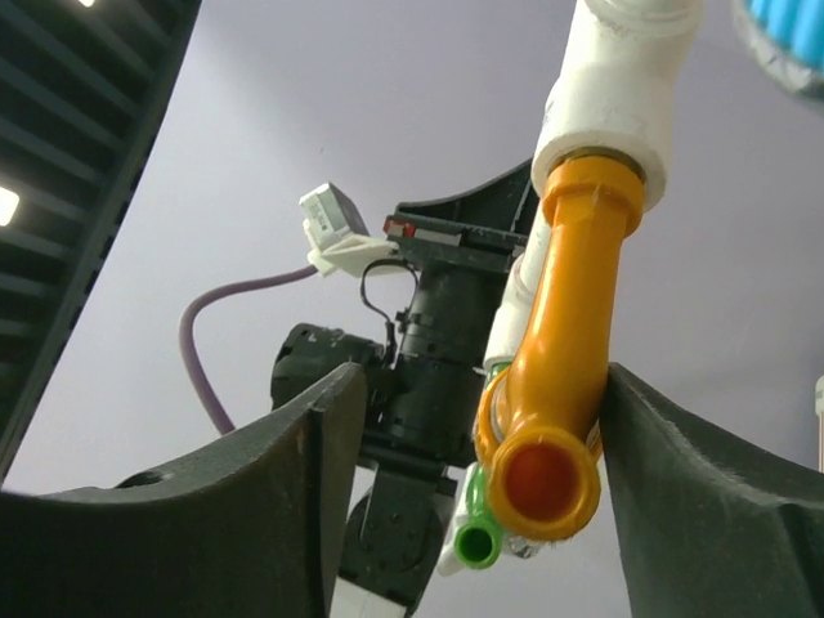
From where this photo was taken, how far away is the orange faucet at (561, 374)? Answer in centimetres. 12.1 centimeters
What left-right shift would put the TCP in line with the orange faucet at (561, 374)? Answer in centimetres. 1.8 centimeters right
